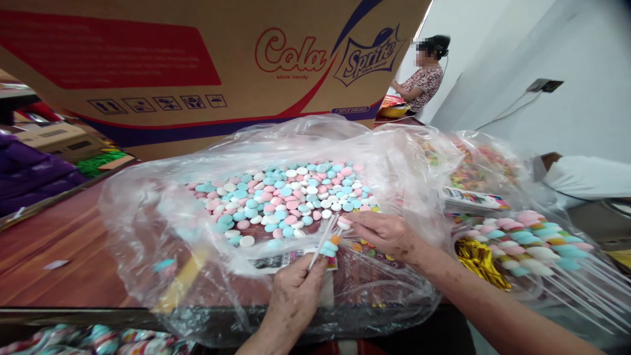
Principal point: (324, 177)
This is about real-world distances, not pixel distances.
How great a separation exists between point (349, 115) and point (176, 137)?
18.82 inches

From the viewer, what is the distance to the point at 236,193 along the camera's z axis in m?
0.34

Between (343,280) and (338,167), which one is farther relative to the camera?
(338,167)

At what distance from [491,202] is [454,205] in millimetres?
85

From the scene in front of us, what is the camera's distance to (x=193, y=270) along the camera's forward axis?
0.24m

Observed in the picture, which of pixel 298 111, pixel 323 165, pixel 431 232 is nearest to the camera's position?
pixel 431 232

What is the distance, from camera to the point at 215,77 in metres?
0.28

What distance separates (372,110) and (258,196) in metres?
0.50

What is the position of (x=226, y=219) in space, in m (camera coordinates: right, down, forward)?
(-0.194, 0.111, 0.306)

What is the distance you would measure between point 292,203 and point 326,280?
18.8 cm

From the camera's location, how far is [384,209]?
33.2cm

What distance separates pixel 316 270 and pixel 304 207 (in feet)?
0.51

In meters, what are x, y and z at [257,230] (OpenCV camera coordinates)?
(-0.139, 0.147, 0.319)

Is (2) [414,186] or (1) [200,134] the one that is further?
(1) [200,134]

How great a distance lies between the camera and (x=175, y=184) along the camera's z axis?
1.096 ft

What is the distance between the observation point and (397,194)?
0.30 meters

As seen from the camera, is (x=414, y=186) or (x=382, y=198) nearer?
(x=414, y=186)

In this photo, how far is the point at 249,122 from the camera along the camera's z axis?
39.0 cm

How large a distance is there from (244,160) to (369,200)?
0.944ft

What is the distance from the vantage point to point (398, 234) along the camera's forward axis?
0.20m

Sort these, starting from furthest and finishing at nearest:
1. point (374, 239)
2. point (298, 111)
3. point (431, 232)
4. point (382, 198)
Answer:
point (298, 111)
point (382, 198)
point (431, 232)
point (374, 239)

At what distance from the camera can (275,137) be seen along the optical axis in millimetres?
329

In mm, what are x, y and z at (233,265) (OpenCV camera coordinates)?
(-138, 177, 232)
